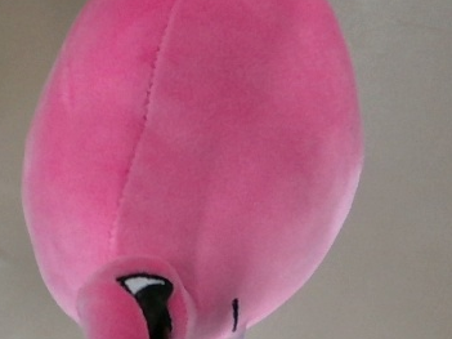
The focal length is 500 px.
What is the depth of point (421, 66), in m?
0.452
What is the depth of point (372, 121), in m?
0.507
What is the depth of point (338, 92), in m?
0.184
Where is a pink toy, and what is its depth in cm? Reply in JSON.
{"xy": [193, 156], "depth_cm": 15.6}
